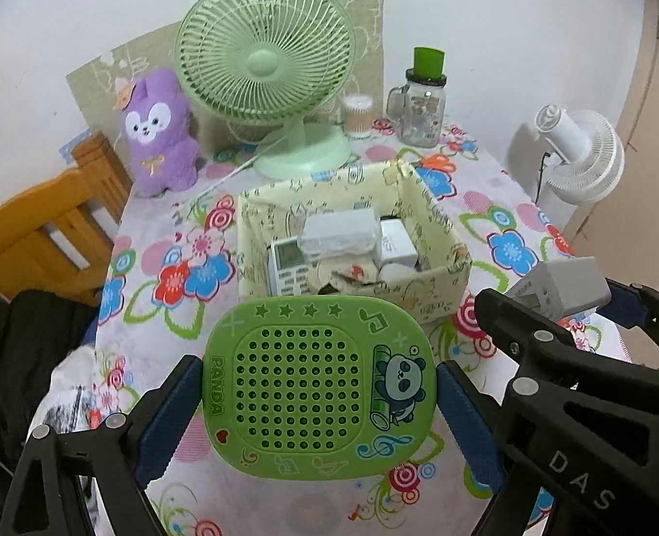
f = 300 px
I want to know how far point x=207, y=84 is from the camera. I need it in centimetres. Number only.
=> 28.4
farther from camera: point x=237, y=415 or point x=124, y=64?
=> point x=124, y=64
For point x=153, y=282 and point x=272, y=188, whose distance to the camera is larger?
=> point x=153, y=282
